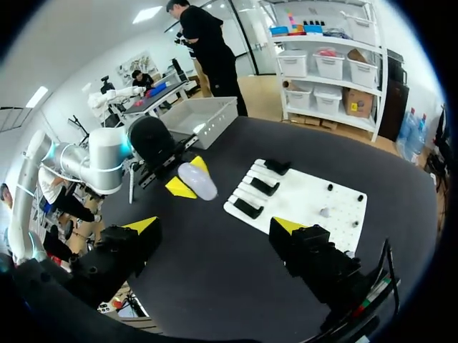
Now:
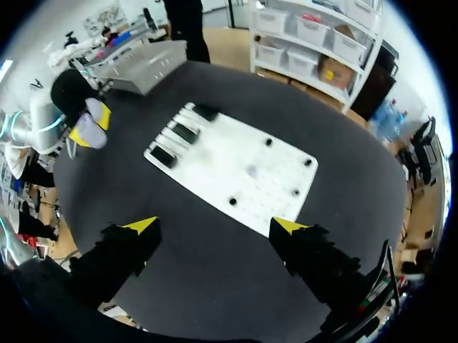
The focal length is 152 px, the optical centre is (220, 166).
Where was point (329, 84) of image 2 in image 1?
[356, 116]
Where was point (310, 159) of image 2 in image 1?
[361, 195]
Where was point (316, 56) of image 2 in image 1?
[339, 91]
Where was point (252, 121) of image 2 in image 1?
[314, 171]
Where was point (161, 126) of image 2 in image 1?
[237, 181]
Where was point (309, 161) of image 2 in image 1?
[361, 196]
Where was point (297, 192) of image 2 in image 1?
[356, 223]
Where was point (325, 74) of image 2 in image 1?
[351, 107]
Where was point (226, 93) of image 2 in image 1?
[286, 148]
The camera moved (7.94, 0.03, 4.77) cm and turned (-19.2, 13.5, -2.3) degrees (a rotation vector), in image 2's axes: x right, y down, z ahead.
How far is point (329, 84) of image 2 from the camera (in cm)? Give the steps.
In image 1: (356, 116)
Lens distortion: too large to triangulate
Depth ≈ 110.0 cm
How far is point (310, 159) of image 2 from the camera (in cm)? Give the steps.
In image 1: (361, 195)
Lens distortion: too large to triangulate
Depth ≈ 22.6 cm
